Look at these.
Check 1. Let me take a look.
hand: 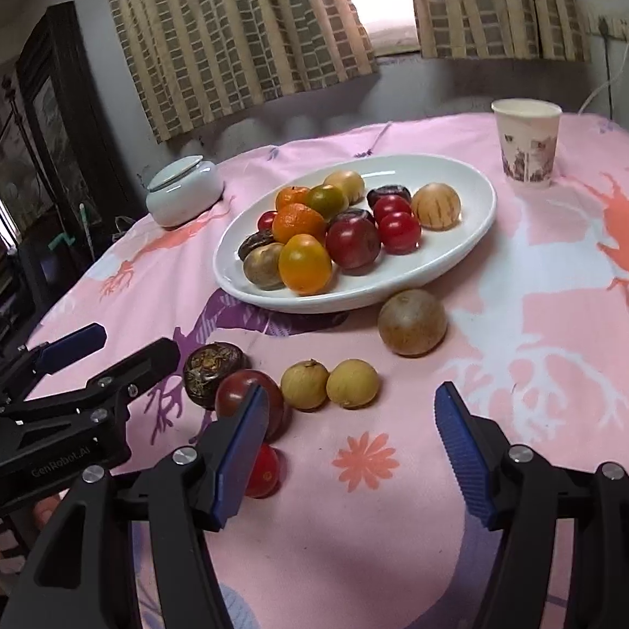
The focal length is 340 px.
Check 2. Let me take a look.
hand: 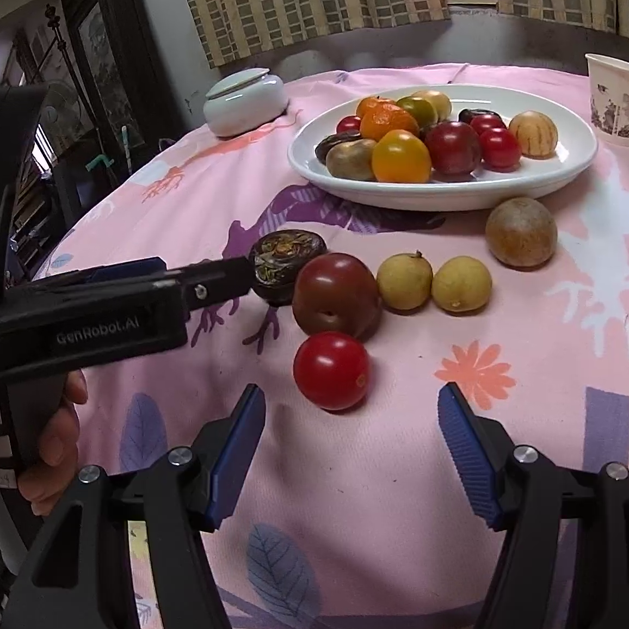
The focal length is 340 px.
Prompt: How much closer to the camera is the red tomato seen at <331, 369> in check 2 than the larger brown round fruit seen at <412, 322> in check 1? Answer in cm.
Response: 6 cm

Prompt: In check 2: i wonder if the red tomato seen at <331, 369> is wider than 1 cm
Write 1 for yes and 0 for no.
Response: 1

